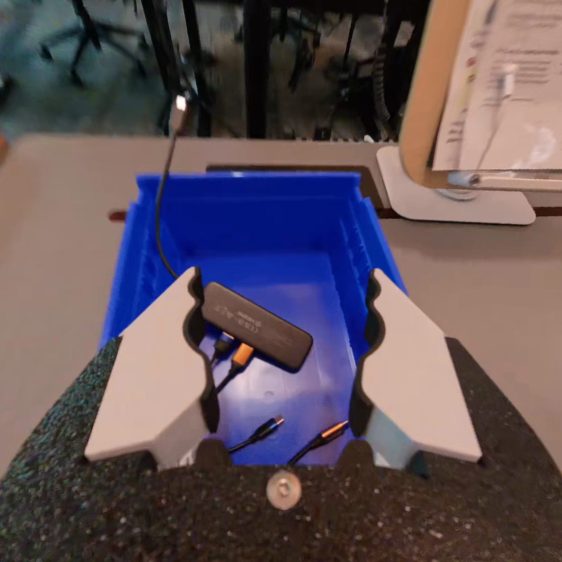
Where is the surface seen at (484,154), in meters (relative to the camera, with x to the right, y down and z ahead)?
(0.204, -0.125, 0.284)

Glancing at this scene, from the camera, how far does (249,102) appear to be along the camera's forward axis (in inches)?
25.65

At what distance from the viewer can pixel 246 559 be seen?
1.57 inches

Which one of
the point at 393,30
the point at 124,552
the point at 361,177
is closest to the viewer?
the point at 124,552

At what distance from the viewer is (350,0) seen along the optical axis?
123.3 cm

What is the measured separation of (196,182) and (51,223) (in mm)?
219

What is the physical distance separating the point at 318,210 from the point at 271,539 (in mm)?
298

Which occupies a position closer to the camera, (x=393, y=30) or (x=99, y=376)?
(x=99, y=376)

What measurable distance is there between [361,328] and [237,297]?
0.125 meters

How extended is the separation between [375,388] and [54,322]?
33.2 cm

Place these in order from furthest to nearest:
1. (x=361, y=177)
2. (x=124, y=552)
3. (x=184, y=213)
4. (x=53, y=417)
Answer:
(x=361, y=177) > (x=184, y=213) > (x=53, y=417) > (x=124, y=552)

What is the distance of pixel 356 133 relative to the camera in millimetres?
1812

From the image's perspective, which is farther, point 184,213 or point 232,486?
point 184,213

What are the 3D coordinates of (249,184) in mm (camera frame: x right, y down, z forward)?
(-30, -94, 281)

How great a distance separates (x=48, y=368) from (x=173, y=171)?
0.296 m

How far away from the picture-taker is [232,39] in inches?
93.44

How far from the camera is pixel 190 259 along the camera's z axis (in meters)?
0.339

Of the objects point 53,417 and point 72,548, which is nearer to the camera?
point 72,548

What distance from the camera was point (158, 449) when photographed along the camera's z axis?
0.059 m

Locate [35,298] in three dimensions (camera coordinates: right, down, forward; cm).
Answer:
(-25.6, 1.9, 29.9)

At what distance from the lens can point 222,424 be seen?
0.804ft

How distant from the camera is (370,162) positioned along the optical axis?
470 millimetres

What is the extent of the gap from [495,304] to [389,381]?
354mm
